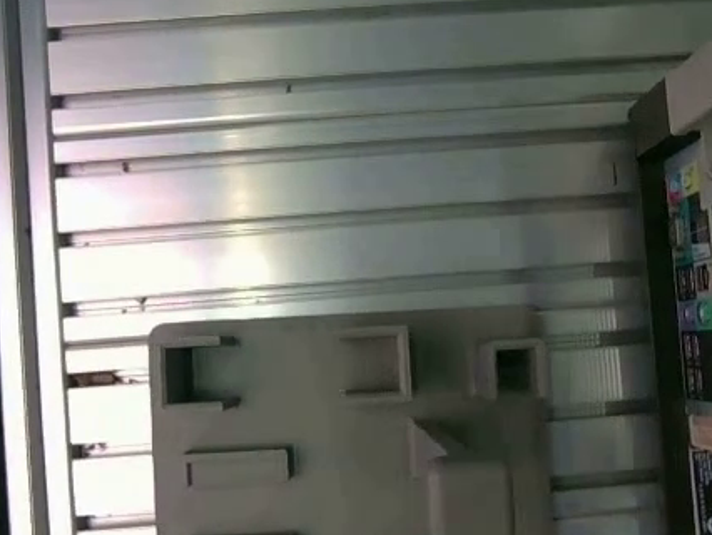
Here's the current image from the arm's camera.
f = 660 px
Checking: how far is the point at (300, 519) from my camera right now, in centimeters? 35.2 cm.
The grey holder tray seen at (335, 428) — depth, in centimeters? 35.8 cm.
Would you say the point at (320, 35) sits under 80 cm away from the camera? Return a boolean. True
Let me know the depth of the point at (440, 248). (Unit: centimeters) 37.8 cm.
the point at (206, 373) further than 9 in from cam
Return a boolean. True
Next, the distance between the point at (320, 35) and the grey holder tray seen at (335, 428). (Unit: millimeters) 224 mm.
